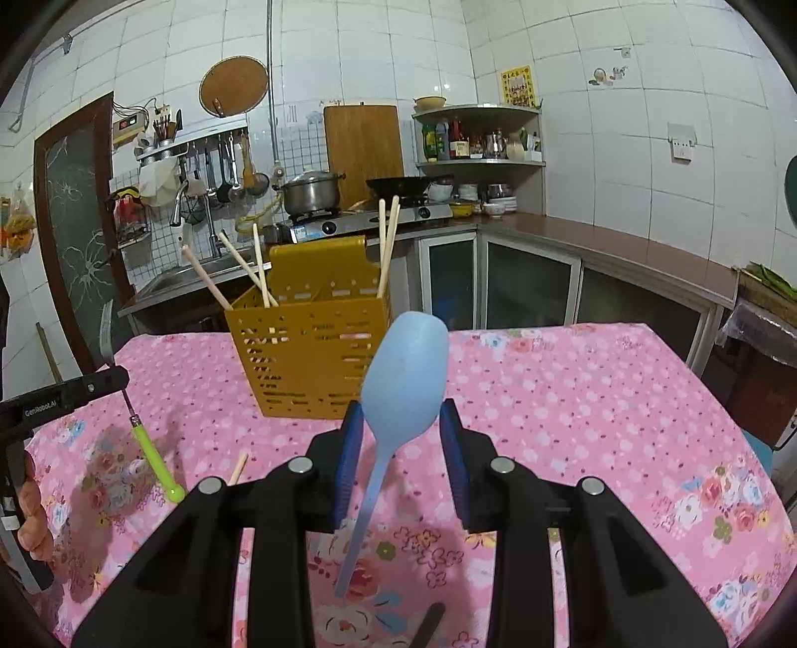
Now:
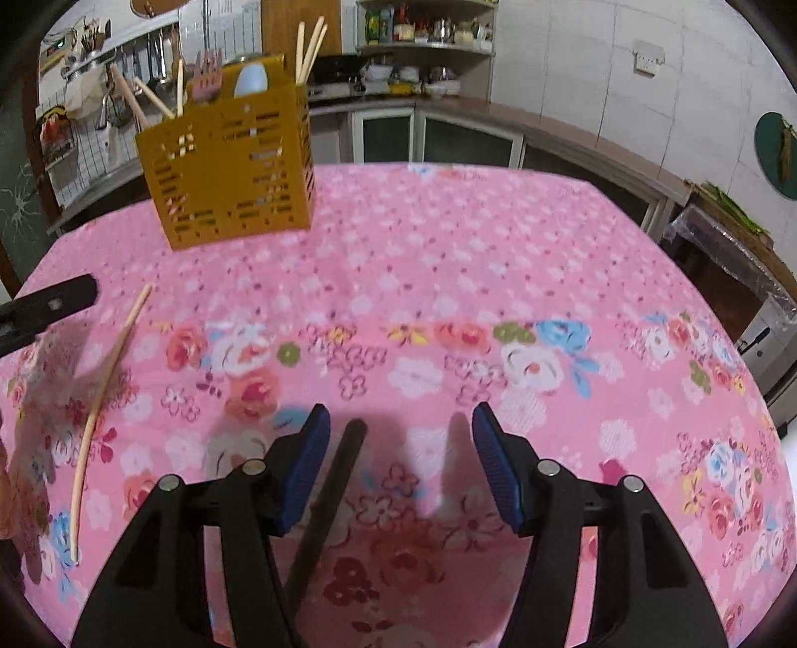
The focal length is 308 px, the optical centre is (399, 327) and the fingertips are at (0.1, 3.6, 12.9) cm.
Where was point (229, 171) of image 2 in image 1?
[321, 367]
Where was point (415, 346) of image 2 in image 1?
[485, 548]
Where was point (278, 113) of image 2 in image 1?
[367, 323]
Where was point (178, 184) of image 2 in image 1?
[271, 366]
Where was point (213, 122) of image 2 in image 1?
[305, 321]
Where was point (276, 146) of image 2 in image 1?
[365, 351]
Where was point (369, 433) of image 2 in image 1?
[446, 611]
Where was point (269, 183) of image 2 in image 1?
[359, 381]
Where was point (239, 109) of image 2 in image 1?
[331, 314]
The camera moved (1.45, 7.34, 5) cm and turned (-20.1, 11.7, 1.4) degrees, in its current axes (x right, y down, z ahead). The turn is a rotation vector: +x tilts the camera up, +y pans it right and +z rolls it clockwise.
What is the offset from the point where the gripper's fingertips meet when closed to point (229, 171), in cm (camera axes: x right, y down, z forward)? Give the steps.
Match in image 1: (321, 367)
Lens distortion: too large to triangulate
Estimated depth ~ 20.1 cm
Right of the camera ~ -14.1 cm
Down from the camera ~ -12.9 cm
Offset = (right, down, depth) - fingertips = (-14.1, -12.9, 20.1) - (0.1, 3.6, 12.9) = (-14.2, -16.5, 7.2) cm
Between the fingers? no
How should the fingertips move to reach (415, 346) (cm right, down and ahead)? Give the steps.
Match in image 1: (485, 548)
Lens distortion: too large to triangulate
Estimated depth ~ 16.6 cm
Right of the camera = (x - centre x) * depth / focal length = (415 - 399) * 16.6 / 308 = 0.9 cm
Down from the camera = (y - centre y) * depth / focal length = (346 - 327) * 16.6 / 308 = 1.0 cm
Offset = (right, down, depth) - fingertips = (0.9, 1.0, 16.6) - (0.1, 3.6, 12.9) = (0.8, -2.6, 3.7) cm
Between the fingers? no
